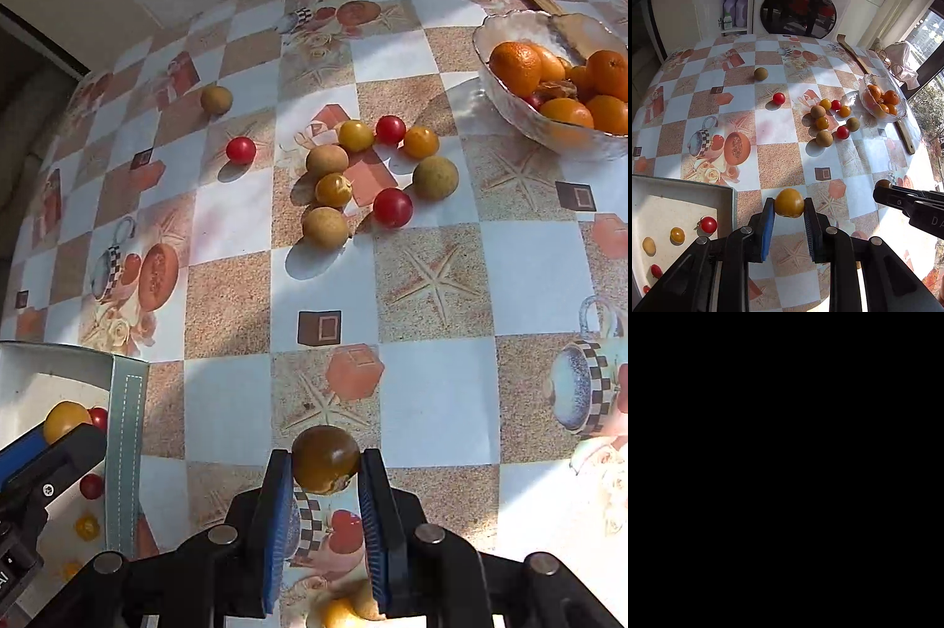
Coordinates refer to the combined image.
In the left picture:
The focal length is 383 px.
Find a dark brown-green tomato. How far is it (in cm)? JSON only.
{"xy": [325, 458], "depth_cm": 11.4}
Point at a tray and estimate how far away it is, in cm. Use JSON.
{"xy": [124, 413], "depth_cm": 22.8}
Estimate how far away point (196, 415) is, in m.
0.234
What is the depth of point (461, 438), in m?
0.185
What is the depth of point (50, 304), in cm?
30.4
